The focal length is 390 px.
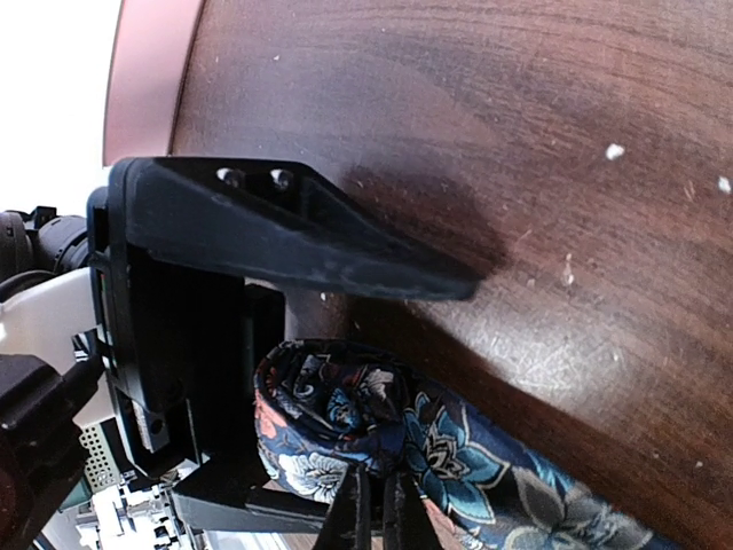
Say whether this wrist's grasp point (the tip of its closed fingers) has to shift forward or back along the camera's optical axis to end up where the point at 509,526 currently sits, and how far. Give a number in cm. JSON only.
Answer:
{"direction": "back", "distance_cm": 2.7}

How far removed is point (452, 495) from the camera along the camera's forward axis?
0.077 m

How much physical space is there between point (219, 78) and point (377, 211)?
8.13 inches

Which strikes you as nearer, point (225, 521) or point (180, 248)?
point (180, 248)

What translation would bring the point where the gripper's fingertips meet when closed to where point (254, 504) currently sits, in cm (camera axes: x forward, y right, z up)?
(0.5, -3.6, -1.4)

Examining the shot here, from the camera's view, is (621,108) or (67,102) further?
(67,102)

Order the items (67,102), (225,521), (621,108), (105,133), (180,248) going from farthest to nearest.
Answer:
(67,102) → (105,133) → (225,521) → (180,248) → (621,108)

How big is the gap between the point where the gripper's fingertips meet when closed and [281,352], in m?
0.045

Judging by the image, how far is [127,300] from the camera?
0.085 metres

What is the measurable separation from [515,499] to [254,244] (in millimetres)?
75

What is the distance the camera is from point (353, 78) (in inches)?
4.68

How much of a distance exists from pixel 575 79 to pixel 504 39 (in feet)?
0.069

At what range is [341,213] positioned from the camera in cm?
10.7

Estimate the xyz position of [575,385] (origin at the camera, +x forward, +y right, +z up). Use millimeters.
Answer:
(70, 42, -23)

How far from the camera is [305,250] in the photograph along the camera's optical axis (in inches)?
3.00

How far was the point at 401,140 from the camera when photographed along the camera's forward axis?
0.104 m

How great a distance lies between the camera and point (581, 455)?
0.068 metres

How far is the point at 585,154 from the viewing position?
0.064 meters

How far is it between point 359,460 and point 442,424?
2.1 cm

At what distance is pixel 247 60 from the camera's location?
7.68 inches

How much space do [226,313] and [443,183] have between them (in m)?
0.082

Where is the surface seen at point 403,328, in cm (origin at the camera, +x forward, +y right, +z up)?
(11.0, 0.9, -1.6)

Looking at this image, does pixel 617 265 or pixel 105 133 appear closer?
pixel 617 265

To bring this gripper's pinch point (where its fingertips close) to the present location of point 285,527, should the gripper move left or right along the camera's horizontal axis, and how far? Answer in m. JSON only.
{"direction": "left", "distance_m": 0.027}

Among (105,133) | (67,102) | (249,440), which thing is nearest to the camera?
(249,440)

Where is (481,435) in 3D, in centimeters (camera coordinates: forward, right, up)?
(7.7, 2.4, -3.6)

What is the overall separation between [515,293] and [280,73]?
0.147 metres
